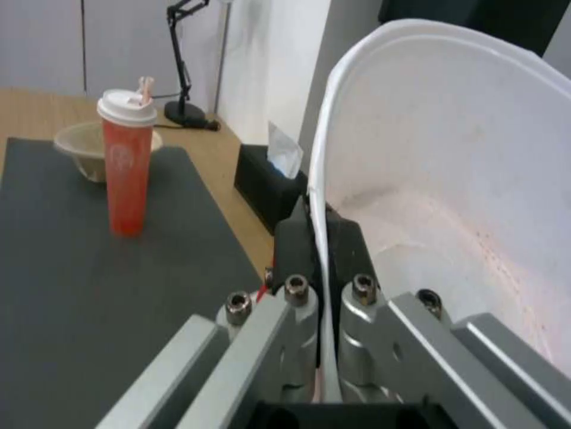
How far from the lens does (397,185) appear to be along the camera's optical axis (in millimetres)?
212

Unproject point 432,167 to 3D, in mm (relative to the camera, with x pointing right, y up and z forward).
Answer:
(107, 26, 210)

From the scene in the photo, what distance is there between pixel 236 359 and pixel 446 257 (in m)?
0.20

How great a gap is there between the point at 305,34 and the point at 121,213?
58.8 cm

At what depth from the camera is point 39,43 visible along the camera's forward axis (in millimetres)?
1125

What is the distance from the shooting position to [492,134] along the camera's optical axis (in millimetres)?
196

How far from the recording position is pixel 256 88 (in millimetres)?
1012

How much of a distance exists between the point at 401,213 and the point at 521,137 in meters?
0.08

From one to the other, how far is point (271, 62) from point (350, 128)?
2.712 feet

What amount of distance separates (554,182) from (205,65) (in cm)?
125.9

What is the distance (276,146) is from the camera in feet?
2.47

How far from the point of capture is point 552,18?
0.99 m

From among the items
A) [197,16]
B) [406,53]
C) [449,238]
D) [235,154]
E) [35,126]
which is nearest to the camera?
[406,53]

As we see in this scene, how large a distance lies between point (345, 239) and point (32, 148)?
847 mm

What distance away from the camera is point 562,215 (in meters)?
0.18

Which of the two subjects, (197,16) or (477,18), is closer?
(477,18)

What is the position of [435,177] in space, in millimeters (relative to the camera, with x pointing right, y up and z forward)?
(110, 21, 212)

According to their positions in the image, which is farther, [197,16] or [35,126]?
[197,16]

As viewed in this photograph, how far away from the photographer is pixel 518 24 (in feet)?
2.94

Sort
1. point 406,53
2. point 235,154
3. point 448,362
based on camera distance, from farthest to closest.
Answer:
point 235,154 > point 406,53 > point 448,362

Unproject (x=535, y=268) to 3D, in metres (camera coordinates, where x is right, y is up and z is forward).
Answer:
(0.168, -0.027, 0.192)

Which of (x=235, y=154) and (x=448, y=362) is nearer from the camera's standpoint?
(x=448, y=362)

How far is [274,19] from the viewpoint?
35.85 inches
